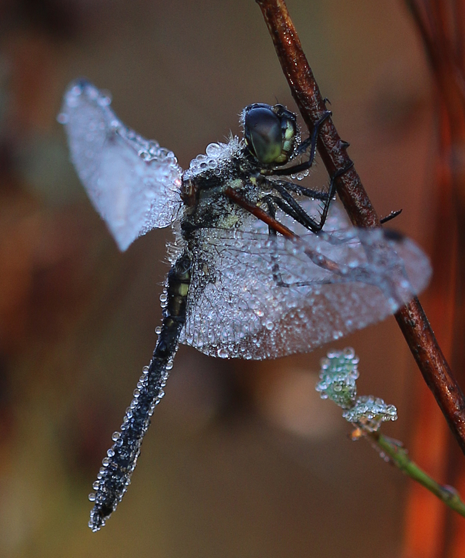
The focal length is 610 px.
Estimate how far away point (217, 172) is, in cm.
4.5
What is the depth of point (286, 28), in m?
0.034
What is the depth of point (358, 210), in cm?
3.6
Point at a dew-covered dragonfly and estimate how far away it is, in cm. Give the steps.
Pixel: (232, 250)
Endpoints: (61, 111), (337, 337)
Span in the image = √((337 − 61)² + (337 − 111)²) = 357 px
Real span ≈ 2.6 cm
Depth = focal length × real span / span in the image = 610 × 2.6 / 357 = 4.4 cm
